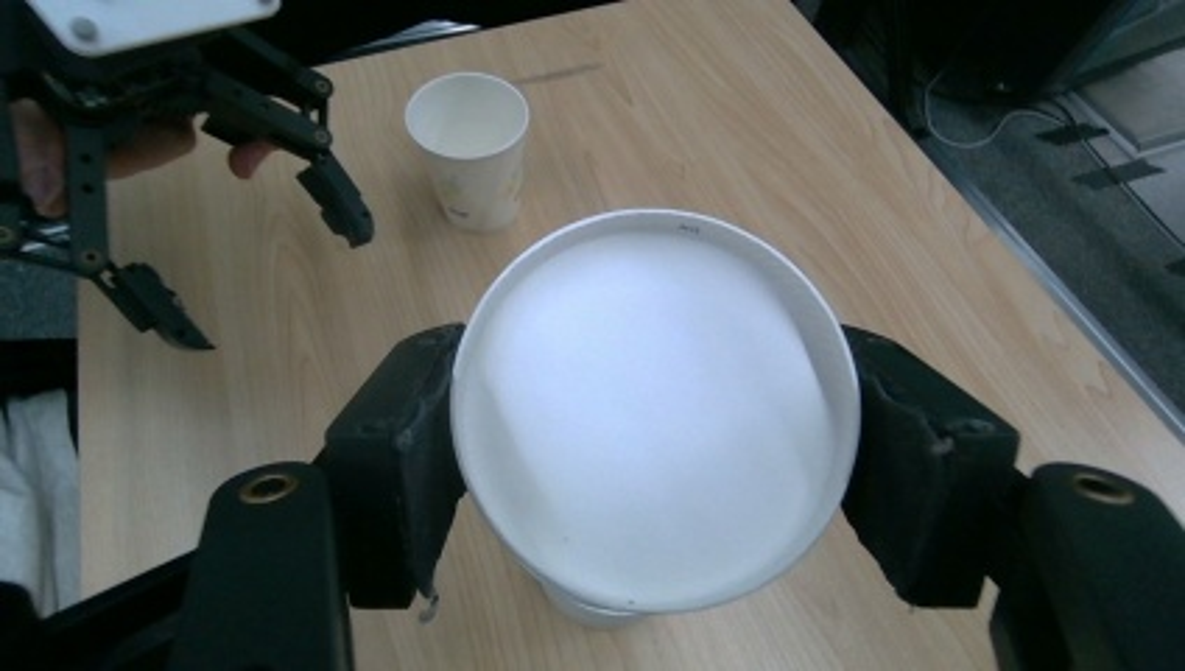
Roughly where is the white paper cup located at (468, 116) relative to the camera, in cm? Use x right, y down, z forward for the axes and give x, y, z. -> (-8.0, -14.2, 39.4)
